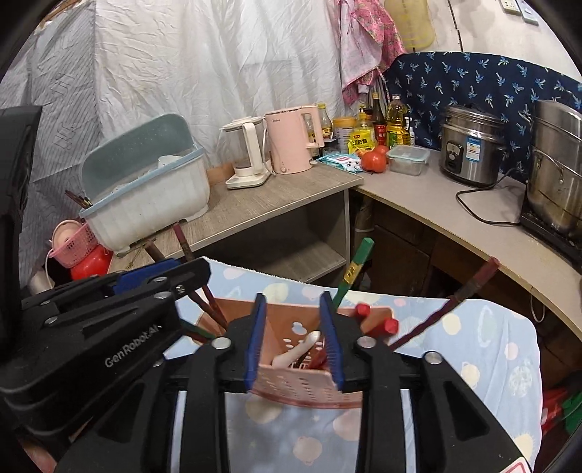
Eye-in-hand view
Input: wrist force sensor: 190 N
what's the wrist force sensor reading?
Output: The wrist force sensor reads 190 N.
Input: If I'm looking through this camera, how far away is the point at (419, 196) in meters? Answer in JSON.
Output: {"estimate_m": 0.570}
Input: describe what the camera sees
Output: A black gripper is over a table with a pink bin of long-handled items, with kettles, bottles and metal pots on the counters behind.
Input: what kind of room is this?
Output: A home kitchen
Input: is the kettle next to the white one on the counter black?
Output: No, the kettle next to the white one is pink.
